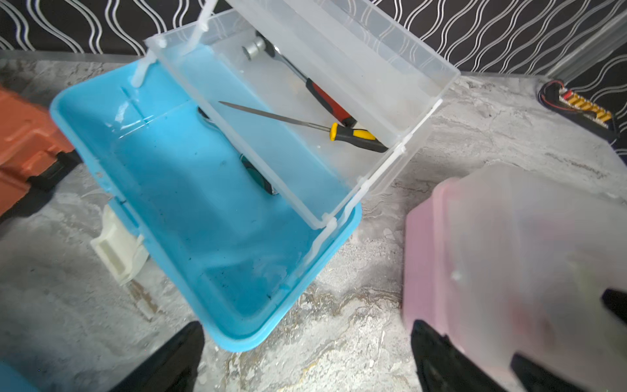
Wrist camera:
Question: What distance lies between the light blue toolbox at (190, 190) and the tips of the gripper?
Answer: The straight-line distance between the gripper tips and the light blue toolbox at (190, 190) is 213mm.

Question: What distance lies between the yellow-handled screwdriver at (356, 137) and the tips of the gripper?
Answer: The straight-line distance between the gripper tips and the yellow-handled screwdriver at (356, 137) is 162mm.

